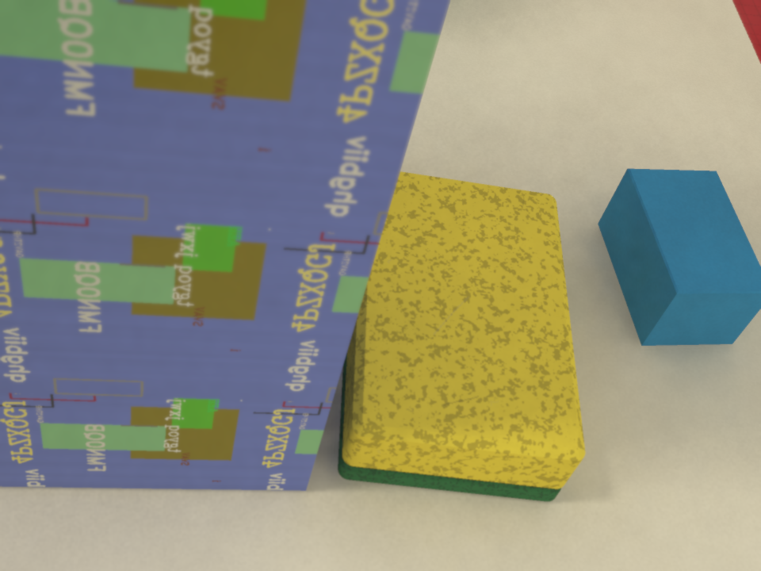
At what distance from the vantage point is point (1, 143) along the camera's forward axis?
15.1 centimetres

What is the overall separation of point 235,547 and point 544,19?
23.5 cm

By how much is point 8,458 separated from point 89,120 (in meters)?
0.104

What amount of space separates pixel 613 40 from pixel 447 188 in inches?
5.32

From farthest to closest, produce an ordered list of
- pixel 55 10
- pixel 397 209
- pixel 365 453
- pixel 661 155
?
pixel 661 155 → pixel 397 209 → pixel 365 453 → pixel 55 10

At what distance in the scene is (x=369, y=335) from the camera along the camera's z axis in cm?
24.9

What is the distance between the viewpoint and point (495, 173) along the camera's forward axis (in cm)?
32.8

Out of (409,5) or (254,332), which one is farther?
(254,332)

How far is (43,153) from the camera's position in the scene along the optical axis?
0.153m

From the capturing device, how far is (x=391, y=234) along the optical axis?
270 mm

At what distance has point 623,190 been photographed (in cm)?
30.5

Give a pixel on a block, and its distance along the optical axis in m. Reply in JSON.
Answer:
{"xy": [681, 258], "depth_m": 0.284}

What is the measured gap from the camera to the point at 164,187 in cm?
16.1

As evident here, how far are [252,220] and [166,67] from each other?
0.112 ft

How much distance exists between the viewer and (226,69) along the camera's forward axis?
0.470ft

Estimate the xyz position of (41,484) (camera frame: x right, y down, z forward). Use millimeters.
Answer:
(-76, 45, 234)

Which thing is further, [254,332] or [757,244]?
[757,244]

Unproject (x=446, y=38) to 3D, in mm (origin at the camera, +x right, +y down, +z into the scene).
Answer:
(23, -87, 365)
